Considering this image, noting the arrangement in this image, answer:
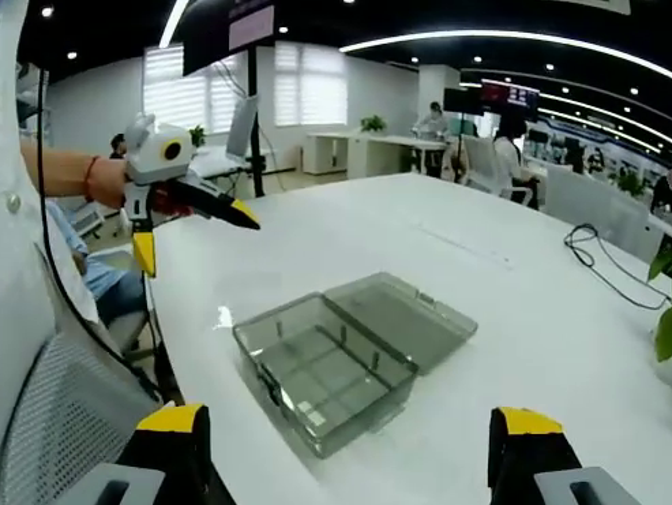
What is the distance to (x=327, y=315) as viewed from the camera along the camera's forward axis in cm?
33.8

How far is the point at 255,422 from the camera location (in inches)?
9.05

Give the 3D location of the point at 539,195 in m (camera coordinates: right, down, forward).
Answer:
(1.654, -0.515, 1.922)

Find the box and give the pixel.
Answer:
(322, 373)

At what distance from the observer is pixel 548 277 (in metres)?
0.464

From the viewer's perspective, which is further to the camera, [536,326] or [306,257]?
[306,257]

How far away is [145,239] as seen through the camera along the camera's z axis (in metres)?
0.230

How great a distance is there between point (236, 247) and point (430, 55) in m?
6.320

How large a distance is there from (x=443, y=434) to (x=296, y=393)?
5.90 inches

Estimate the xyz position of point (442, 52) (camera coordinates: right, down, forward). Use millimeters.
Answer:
(2072, -4167, 4583)

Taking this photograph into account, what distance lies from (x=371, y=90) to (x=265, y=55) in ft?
8.060

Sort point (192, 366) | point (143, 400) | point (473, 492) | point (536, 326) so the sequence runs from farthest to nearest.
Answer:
point (536, 326), point (192, 366), point (143, 400), point (473, 492)

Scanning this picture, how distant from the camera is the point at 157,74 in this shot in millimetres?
3414

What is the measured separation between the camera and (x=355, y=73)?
5292 mm

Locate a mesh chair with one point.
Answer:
(77, 412)

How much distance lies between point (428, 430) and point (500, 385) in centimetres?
10.6

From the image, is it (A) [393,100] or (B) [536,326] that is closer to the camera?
(B) [536,326]

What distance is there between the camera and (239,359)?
30.4cm

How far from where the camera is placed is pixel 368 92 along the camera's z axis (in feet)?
18.401
